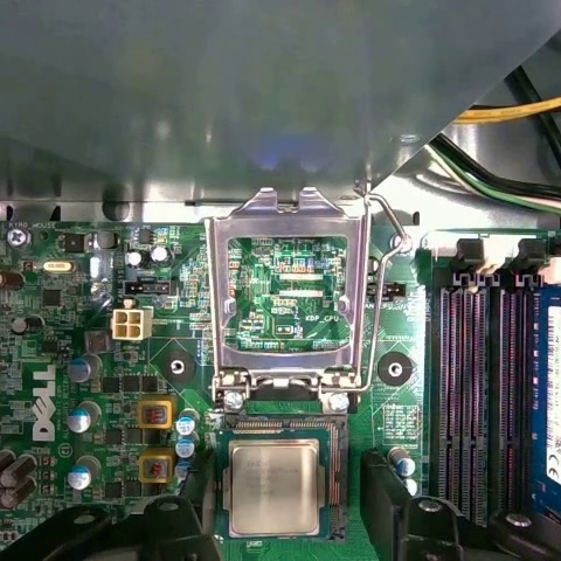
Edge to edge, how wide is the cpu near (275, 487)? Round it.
Around 3cm
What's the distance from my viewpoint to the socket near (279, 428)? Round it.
Around 16cm
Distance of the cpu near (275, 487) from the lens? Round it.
Around 15cm
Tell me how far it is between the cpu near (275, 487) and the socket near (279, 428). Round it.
Around 2cm
